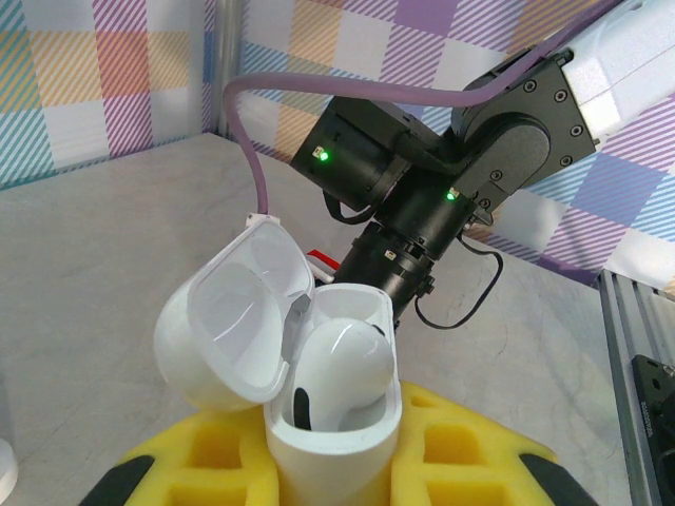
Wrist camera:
The open charging case near (227, 332) from the point at (30, 465), distance? Give it in centimeters. Answer in a sentence. Answer: The real-world distance between the open charging case near (227, 332) and the point at (30, 465) is approximately 28.1 cm.
camera to the open charging case near (227, 332) distance pls
Give it in centimeters. Answer in a sentence. Answer: Along the camera's viewing axis, the open charging case near (227, 332) is 6.6 cm out.
Tell me how far into the scene the seated bud near (340, 358) sits, measured from the camera. Give it in centimeters. Answer in a sentence. Answer: From the viewpoint of this photo, the seated bud near (340, 358) is 6.5 cm away.
Along the viewing direction, how far away is the point at (60, 423)? Give it in centimeters. Answer in a sentence. Answer: The point at (60, 423) sits 28.0 cm from the camera.
If I drew a straight line from the seated bud near (340, 358) to the point at (60, 423), how long would it be? Give it in centimeters. Answer in a sentence. Answer: Taking depth into account, the seated bud near (340, 358) and the point at (60, 423) are 30.2 cm apart.
Give the depth of the point at (477, 294) relative to the camera. Give it in centimeters. Answer in a sentence. Answer: The range from the camera to the point at (477, 294) is 51.6 cm.
